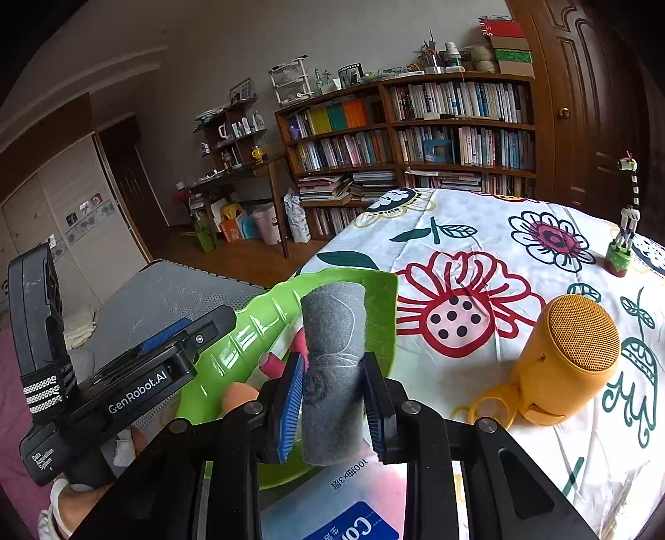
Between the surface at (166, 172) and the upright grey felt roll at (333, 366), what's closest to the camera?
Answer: the upright grey felt roll at (333, 366)
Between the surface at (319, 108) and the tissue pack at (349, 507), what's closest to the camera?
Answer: the tissue pack at (349, 507)
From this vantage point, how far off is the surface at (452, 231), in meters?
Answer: 0.342 meters
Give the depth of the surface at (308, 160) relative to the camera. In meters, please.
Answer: 1.666 meters
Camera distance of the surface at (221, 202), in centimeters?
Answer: 247.7 centimeters
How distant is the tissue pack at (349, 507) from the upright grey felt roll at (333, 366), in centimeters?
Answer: 8.0 centimeters
